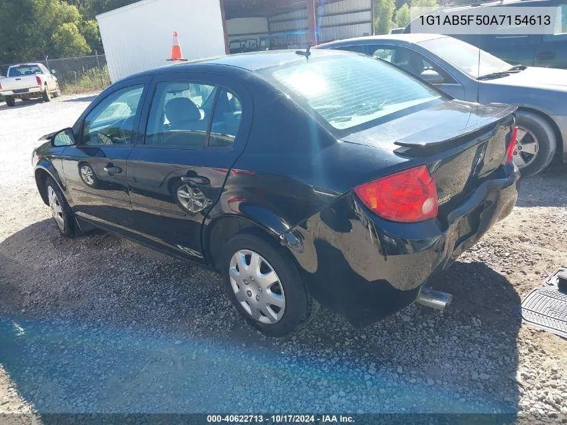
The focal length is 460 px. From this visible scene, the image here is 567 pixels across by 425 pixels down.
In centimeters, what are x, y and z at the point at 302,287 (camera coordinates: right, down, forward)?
(11, 43, 261)

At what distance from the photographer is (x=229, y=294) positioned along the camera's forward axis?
304cm

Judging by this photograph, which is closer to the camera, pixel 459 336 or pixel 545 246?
pixel 459 336

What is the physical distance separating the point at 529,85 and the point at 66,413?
17.5ft

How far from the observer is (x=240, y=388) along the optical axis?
2.57 metres

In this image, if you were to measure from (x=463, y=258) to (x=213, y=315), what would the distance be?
6.43 feet

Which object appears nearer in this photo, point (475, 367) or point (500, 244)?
point (475, 367)

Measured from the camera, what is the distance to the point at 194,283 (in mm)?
3684

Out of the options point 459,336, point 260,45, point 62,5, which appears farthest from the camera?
point 62,5

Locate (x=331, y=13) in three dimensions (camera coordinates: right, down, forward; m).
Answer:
(2.24, -9.27, 21.31)

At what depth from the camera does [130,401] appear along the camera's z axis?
8.36 ft

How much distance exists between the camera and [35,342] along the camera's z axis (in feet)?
10.4

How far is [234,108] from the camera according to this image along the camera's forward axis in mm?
2860

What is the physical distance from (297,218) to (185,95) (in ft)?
4.62

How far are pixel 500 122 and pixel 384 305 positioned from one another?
1.36 meters

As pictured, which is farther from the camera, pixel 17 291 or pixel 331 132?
pixel 17 291

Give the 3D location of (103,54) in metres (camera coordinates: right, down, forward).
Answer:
(-11.34, -9.96, 28.85)

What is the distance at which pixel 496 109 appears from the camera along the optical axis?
3.00m

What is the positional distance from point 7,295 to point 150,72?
7.44ft

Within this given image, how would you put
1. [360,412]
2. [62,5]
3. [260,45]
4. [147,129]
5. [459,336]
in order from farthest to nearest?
[62,5], [260,45], [147,129], [459,336], [360,412]

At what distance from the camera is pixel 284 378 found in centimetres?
261

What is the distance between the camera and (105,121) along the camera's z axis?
155 inches

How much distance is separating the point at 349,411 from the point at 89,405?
4.74 ft
